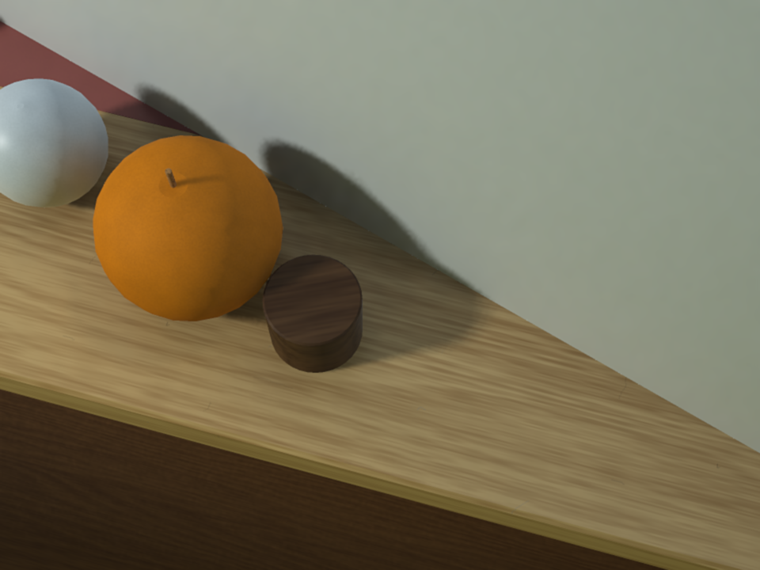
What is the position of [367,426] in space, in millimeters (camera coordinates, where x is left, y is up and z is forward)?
(5, -60, 388)

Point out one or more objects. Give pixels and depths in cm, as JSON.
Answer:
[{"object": "ball", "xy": [49, 143], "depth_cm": 38.5}]

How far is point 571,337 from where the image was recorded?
0.397 metres

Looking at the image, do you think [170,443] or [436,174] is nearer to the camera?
[436,174]

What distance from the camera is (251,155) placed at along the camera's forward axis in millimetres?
433

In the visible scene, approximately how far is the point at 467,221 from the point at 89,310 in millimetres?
173

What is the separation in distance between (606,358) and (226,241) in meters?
0.169

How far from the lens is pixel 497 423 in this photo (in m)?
0.389

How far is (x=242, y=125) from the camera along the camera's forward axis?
0.412m

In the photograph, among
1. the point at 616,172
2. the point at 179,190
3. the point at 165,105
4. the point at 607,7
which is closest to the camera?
the point at 607,7

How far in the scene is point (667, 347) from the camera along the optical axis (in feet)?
1.172

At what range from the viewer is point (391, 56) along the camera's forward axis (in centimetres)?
30.5

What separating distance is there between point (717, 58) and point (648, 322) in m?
0.143

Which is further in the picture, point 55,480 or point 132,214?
point 55,480

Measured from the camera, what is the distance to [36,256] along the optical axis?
419mm

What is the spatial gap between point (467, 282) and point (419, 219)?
0.136 ft

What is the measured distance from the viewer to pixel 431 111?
0.318 meters

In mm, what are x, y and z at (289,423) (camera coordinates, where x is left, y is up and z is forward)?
(38, -58, 388)
